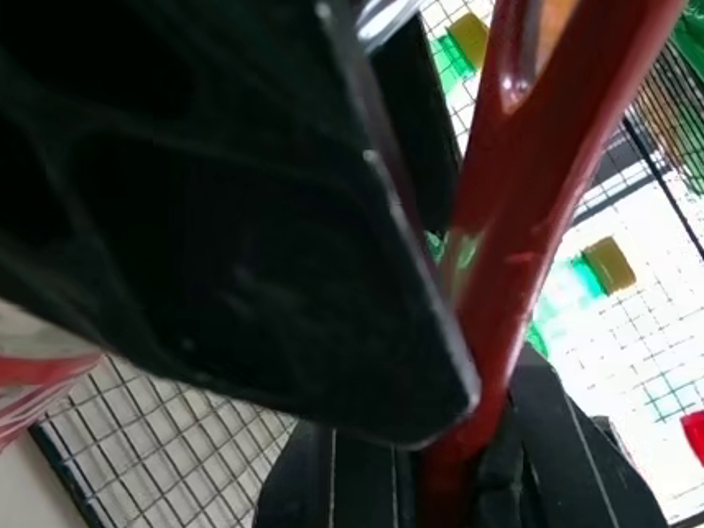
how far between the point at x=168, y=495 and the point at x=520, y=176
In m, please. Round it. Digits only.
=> 0.18
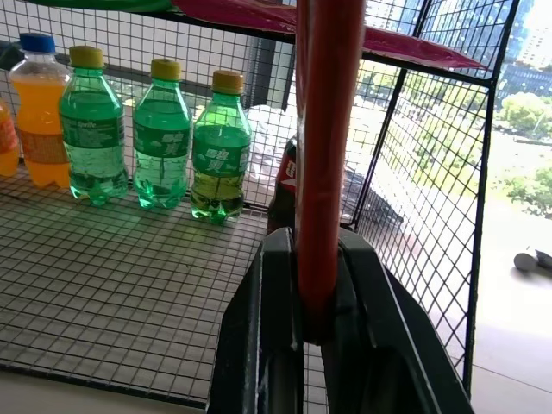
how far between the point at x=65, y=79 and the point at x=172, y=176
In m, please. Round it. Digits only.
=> 0.15
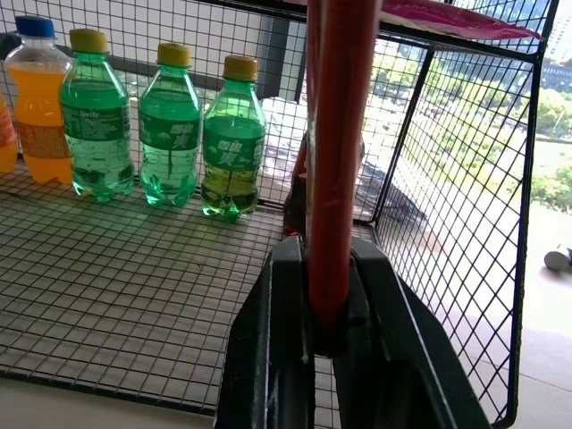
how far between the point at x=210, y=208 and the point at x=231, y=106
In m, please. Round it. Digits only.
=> 0.10
